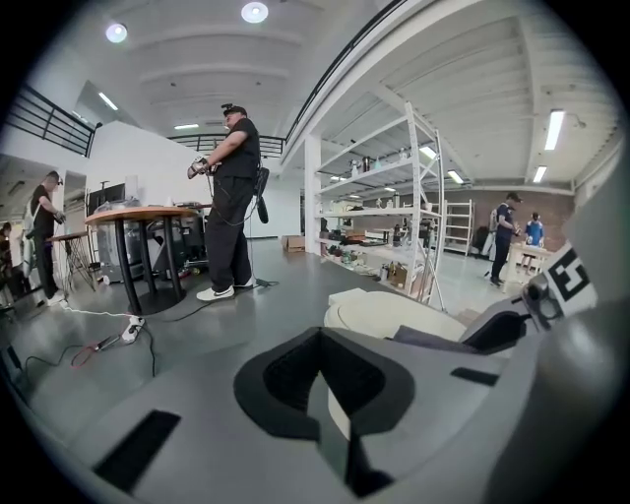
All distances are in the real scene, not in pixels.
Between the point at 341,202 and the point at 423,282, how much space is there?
5.324 ft

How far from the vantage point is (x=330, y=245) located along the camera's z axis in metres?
2.858

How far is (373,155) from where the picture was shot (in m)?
1.725

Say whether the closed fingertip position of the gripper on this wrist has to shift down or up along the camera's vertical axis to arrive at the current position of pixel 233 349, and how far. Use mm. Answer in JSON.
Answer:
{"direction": "down", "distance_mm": 428}

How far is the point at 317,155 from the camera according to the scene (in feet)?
8.242

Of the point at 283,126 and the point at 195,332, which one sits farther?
the point at 283,126

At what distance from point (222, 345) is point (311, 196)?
253.6 centimetres

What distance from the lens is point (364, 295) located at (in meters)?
0.352

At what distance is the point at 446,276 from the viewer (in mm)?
2389

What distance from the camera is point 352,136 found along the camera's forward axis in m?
2.722

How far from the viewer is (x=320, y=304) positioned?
1.076 m

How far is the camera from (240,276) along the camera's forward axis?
1222 mm

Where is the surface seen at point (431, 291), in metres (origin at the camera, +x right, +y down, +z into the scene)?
(1.312, 0.434, 1.413)

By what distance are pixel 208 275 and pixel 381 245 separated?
7.194 feet

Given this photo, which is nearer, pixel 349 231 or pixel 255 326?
pixel 255 326

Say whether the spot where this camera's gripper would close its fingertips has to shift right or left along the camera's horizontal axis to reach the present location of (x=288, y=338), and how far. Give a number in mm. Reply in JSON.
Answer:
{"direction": "left", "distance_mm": 157}

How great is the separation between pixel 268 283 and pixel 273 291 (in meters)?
0.156

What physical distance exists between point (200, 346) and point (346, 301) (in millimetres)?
811

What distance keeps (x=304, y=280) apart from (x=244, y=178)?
3.595 feet

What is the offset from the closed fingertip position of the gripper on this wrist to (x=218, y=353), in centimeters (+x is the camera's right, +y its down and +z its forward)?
(-48.7, 43.6, 45.2)

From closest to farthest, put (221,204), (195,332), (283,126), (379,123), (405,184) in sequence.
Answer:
(195,332) → (221,204) → (405,184) → (379,123) → (283,126)

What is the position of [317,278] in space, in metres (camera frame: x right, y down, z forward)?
(0.012, 0.264, 1.593)

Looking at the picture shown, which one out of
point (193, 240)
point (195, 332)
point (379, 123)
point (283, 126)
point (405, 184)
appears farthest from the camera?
point (283, 126)

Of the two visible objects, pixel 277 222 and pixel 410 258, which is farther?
pixel 277 222

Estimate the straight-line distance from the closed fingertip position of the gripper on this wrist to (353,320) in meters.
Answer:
0.175

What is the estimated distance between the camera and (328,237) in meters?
2.421

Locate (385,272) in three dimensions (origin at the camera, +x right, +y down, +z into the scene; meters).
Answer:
(0.868, 0.232, 1.760)
